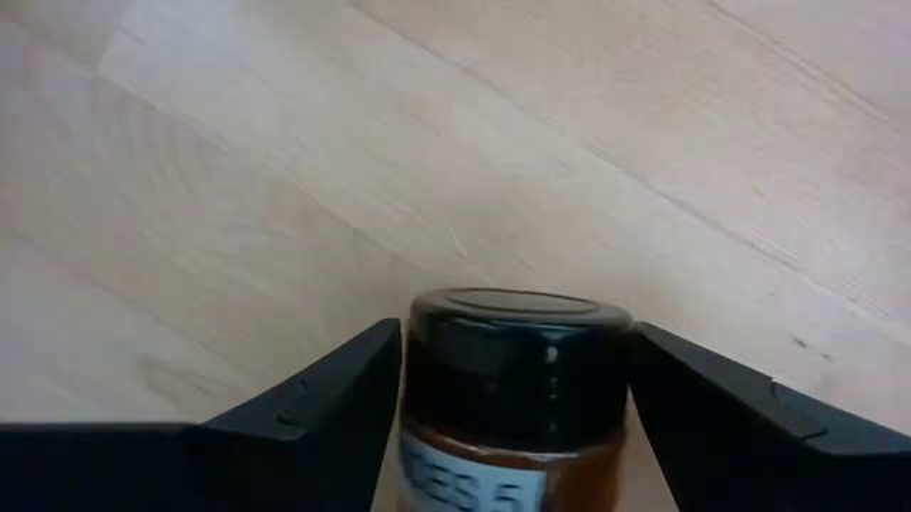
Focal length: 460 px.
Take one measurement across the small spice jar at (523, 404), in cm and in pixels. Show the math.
Real size ≈ 4.6 cm
Edges: (402, 397), (625, 410)
Size in pixels = √((625 - 402)² + (410 - 397)²) = 223 px
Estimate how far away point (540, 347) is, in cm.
8.3
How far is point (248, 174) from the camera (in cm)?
12.3
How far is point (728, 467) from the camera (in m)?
0.070
